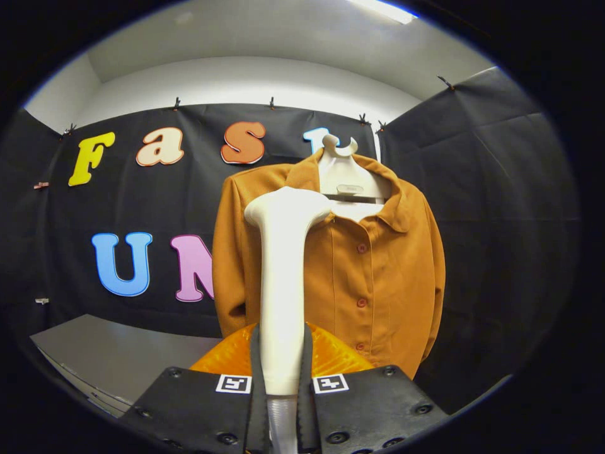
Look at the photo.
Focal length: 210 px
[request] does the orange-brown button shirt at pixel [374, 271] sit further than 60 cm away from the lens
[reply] Nope
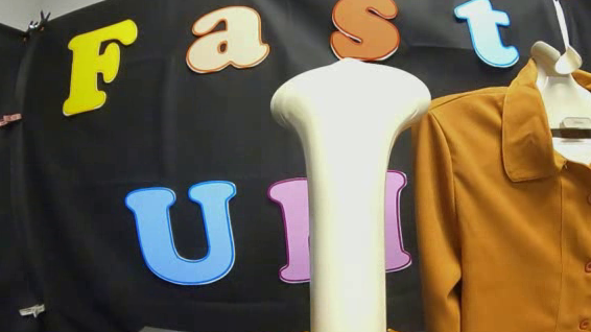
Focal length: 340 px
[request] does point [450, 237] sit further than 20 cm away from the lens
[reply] Yep
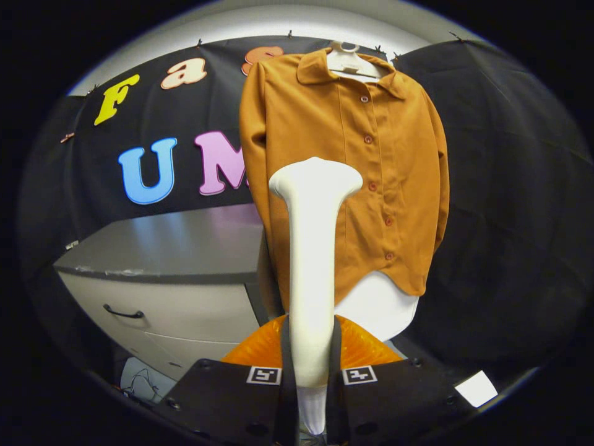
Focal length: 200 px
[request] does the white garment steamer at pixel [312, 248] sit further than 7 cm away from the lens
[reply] Yep
